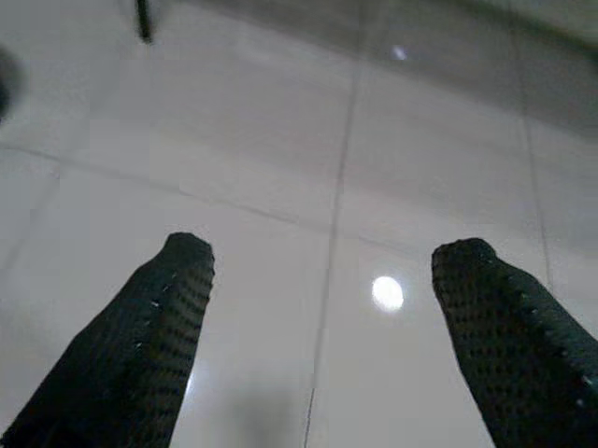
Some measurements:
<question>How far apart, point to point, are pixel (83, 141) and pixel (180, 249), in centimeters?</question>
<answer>83 centimeters</answer>
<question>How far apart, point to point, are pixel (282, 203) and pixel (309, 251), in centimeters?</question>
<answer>12 centimeters</answer>
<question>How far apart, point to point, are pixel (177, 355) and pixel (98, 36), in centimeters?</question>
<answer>101 centimeters</answer>
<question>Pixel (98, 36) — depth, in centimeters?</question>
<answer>87 centimeters</answer>
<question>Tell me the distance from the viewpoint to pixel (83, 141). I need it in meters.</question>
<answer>0.78 meters</answer>
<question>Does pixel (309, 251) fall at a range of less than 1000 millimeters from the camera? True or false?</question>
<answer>true</answer>
